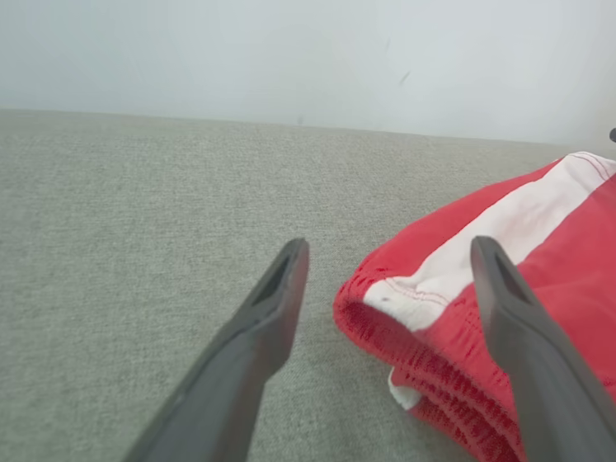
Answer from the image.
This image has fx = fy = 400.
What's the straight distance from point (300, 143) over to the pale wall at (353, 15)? 21.5 centimetres
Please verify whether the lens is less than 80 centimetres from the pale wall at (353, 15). yes
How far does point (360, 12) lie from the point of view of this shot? 43.1 centimetres
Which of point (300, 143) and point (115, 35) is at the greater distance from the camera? point (115, 35)
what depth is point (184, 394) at 6.9 centimetres
